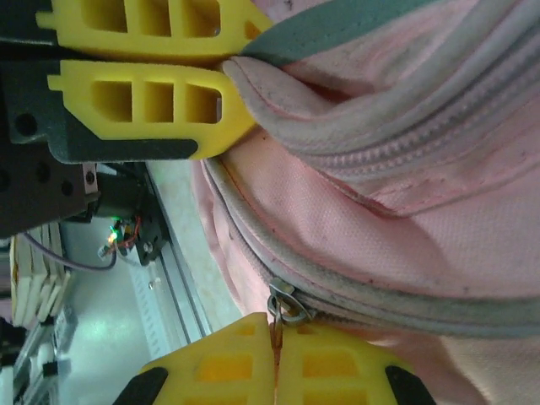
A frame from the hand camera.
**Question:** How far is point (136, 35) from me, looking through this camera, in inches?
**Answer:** 3.4

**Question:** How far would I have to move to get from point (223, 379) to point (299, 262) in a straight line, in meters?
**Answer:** 0.030

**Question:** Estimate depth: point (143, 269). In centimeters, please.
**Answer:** 46.1

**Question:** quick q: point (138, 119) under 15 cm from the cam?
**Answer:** Yes.

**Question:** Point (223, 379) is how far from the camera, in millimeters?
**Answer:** 70

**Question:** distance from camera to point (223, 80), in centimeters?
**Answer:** 9.3

